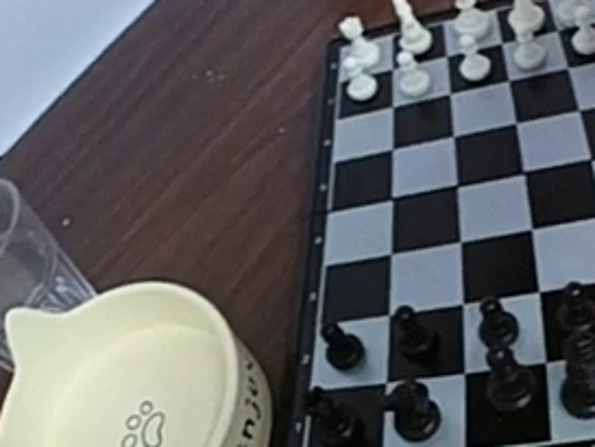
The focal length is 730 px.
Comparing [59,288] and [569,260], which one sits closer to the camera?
[569,260]

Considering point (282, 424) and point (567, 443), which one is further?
point (282, 424)

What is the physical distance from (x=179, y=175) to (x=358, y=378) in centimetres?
20.6

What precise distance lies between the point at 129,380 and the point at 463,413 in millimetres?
164

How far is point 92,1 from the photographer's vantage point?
607 millimetres

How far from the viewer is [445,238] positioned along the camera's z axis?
0.317 metres

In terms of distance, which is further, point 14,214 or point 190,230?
point 190,230

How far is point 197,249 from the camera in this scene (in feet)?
1.310

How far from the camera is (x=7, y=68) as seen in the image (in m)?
0.568

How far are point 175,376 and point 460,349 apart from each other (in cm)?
13.4

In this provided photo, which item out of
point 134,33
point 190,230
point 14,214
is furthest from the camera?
point 134,33

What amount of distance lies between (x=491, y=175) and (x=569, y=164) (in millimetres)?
37

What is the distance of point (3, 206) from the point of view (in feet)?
1.180

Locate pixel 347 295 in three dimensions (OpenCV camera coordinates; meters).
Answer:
(0.022, 0.031, 0.319)

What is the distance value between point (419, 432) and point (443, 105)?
0.177 metres

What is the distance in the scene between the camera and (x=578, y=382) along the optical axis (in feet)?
0.763

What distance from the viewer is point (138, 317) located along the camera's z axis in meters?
0.350

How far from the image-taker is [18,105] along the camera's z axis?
1.912 ft

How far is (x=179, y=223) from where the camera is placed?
1.373 ft

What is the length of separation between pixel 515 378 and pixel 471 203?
0.101 m

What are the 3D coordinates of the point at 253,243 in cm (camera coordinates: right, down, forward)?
(-2.3, 1.0, 38.5)

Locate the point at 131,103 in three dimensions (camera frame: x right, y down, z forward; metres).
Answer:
(-0.121, -0.088, 0.523)

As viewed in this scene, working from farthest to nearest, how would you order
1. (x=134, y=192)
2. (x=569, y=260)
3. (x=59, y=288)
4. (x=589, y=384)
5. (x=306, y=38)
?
(x=306, y=38)
(x=134, y=192)
(x=59, y=288)
(x=569, y=260)
(x=589, y=384)
